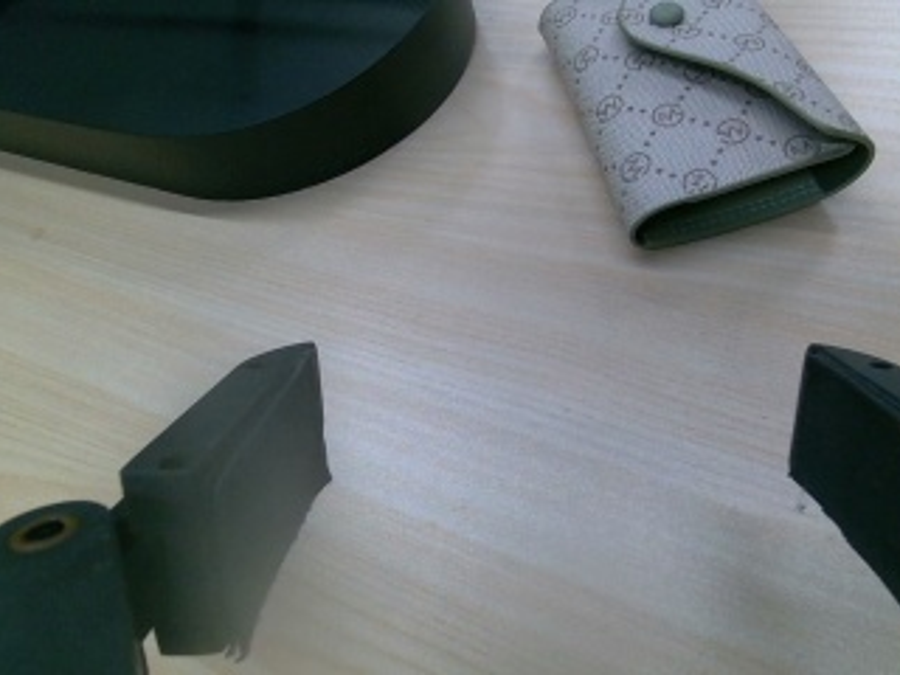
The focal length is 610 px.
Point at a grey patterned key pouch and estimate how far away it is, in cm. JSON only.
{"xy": [729, 142], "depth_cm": 16.0}
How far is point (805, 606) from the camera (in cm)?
12.3
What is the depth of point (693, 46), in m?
0.170
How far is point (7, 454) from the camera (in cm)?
17.6
